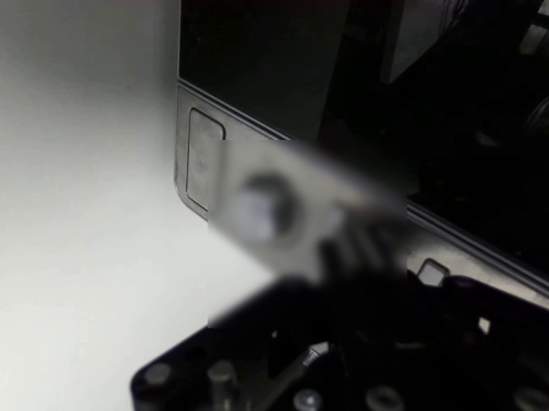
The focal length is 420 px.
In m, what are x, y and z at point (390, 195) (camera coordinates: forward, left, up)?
(0.159, -0.045, 0.004)

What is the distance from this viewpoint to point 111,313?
0.996ft

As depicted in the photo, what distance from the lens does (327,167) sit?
0.17 meters

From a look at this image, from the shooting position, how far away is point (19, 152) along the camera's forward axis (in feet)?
0.63

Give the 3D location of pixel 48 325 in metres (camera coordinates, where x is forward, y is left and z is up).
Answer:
(0.262, 0.139, -0.075)

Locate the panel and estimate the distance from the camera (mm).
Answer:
(202, 159), 234 mm

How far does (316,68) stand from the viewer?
16.2 cm

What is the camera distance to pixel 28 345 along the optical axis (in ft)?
0.84

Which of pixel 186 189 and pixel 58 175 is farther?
pixel 186 189

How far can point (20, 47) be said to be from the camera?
0.17 meters

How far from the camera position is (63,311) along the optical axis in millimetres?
265

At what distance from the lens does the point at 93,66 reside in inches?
7.81

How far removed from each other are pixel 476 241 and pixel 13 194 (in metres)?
0.20

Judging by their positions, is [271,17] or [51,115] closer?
[271,17]

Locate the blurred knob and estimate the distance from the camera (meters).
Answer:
(257, 211), 0.202 meters

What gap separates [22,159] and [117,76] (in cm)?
5.9

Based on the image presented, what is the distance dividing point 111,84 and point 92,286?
5.30 inches

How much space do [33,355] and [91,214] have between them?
0.10 metres

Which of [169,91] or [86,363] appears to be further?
[86,363]

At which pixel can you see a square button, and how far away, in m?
(433,273), 0.158 m
